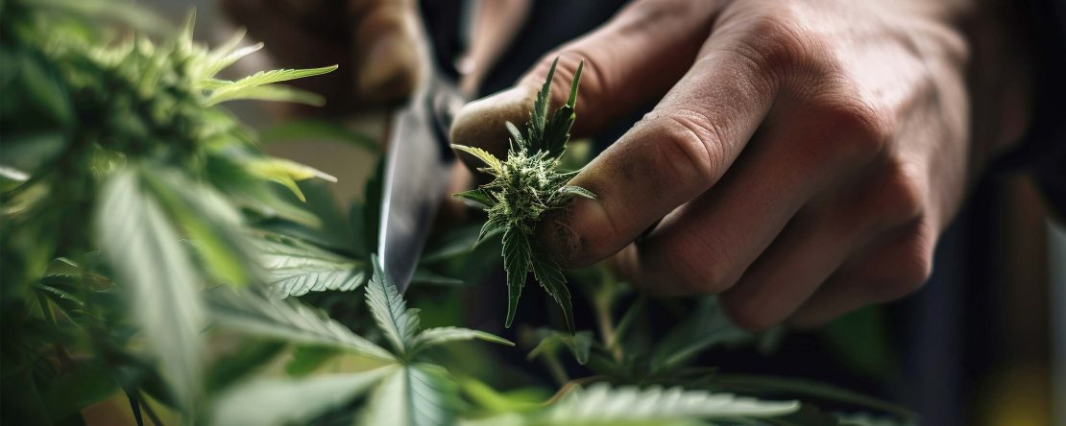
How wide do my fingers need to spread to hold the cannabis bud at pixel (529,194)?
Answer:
4 cm.
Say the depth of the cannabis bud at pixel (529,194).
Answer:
24 cm.
